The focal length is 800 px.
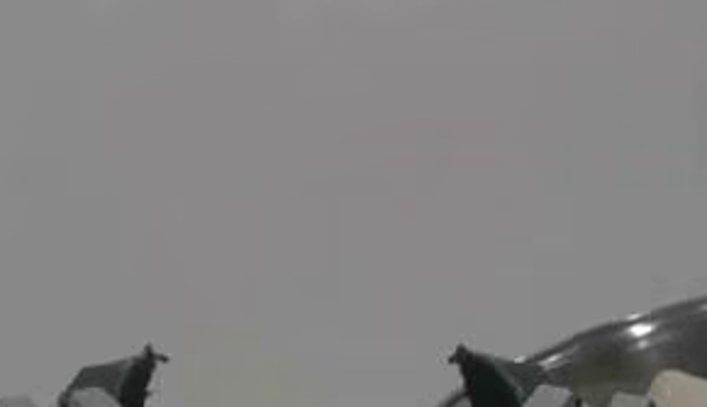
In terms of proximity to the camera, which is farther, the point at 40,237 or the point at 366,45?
the point at 366,45

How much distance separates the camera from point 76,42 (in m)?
0.605

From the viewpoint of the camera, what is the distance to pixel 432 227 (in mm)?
678

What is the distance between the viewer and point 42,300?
0.579 m

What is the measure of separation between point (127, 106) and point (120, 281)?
13.6 cm

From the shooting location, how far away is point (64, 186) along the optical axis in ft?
1.942

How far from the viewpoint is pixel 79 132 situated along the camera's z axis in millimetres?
599

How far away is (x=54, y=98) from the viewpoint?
596mm

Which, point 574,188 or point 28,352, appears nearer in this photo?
point 28,352

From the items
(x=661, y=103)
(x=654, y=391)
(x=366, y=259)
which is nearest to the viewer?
(x=654, y=391)

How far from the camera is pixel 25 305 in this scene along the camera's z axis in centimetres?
57.5

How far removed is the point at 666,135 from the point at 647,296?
148 mm

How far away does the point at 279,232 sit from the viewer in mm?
638

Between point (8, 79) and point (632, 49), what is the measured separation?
546mm

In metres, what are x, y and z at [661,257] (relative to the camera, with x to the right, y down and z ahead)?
(0.268, 0.047, 0.739)

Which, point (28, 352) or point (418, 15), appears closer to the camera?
point (28, 352)

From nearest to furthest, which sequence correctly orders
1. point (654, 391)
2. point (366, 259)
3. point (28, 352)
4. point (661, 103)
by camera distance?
point (654, 391) < point (28, 352) < point (366, 259) < point (661, 103)

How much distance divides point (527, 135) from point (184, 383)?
1.177 feet

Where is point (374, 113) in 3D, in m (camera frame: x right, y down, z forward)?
(0.015, -0.075, 0.674)

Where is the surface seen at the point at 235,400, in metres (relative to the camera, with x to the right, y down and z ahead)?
(-0.092, 0.151, 0.613)

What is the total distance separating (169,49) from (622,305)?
0.441 metres

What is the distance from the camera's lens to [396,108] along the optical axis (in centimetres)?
68.1

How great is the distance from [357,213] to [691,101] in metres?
0.341
